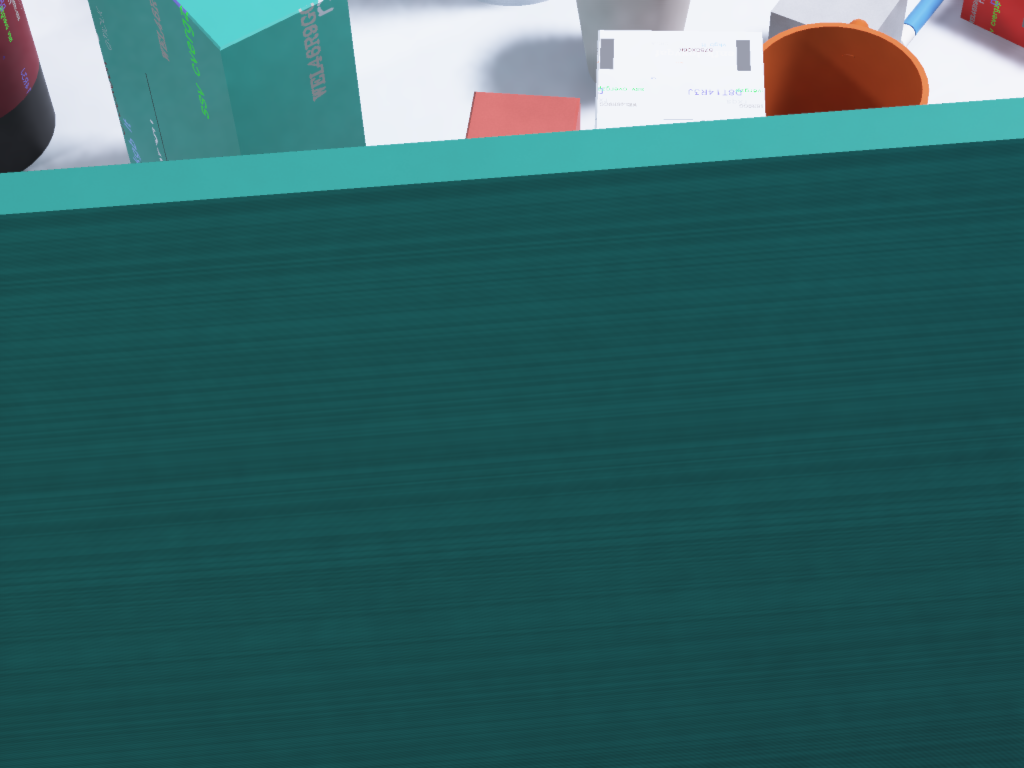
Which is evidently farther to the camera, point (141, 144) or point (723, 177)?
point (141, 144)

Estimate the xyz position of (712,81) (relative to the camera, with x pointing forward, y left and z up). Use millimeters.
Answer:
(736, -76, 114)

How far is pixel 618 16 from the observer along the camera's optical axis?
979 mm

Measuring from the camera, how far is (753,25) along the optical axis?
41.82 inches

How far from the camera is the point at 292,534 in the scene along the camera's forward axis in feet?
2.752

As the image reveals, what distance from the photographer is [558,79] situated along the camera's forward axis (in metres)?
1.041

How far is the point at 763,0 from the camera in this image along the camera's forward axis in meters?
1.074

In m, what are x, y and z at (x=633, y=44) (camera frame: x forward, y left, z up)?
(0.750, -0.047, 0.130)

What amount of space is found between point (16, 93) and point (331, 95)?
225mm

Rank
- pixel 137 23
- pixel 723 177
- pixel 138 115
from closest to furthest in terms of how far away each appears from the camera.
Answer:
1. pixel 723 177
2. pixel 137 23
3. pixel 138 115

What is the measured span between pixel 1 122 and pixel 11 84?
2.1cm

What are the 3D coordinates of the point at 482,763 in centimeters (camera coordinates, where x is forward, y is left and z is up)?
(101.8, 1.5, -19.8)

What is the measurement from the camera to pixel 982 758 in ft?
3.463

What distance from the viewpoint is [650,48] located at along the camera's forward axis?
749mm

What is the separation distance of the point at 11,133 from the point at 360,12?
0.207 meters

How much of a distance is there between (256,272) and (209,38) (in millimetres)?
130

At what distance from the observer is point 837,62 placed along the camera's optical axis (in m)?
0.924

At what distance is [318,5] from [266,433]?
17.6 centimetres

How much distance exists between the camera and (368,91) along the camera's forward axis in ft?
3.412

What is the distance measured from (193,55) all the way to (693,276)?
0.785 feet

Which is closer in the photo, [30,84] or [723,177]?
[723,177]

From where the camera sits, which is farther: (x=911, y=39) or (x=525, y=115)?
(x=911, y=39)

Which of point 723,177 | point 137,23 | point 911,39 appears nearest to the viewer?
point 723,177
